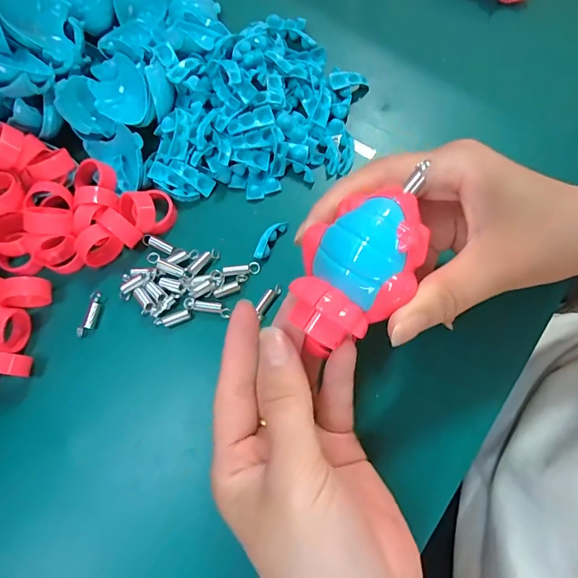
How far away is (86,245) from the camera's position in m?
0.256

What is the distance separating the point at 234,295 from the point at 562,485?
217 millimetres

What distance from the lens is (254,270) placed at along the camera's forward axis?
0.267 m

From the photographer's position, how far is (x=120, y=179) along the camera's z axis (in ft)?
0.905

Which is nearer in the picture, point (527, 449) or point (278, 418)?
point (278, 418)

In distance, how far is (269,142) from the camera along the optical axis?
271 millimetres

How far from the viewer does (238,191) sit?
0.924 ft

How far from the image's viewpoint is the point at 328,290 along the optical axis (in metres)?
0.169

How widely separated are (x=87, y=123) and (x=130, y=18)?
88 millimetres

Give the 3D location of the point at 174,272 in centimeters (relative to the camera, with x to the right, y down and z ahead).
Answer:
(-6.9, -1.0, 25.9)

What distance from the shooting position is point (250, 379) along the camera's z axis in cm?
19.6

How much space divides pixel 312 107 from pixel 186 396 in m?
0.208

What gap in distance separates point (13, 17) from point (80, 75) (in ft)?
0.149

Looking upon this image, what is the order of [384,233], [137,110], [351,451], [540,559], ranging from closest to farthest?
[384,233] < [351,451] < [540,559] < [137,110]

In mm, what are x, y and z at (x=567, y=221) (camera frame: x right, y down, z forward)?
(124, -30, 191)

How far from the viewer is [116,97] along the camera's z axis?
28.0 cm

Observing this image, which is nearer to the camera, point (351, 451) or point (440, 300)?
point (440, 300)

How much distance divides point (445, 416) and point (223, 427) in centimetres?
12.3

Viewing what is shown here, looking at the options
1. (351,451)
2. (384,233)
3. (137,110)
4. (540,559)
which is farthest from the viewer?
(137,110)

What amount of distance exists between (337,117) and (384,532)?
24.5 cm

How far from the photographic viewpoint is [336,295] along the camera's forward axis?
0.169 metres

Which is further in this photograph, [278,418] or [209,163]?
[209,163]

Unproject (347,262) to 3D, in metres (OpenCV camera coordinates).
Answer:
(0.022, -0.010, 0.165)
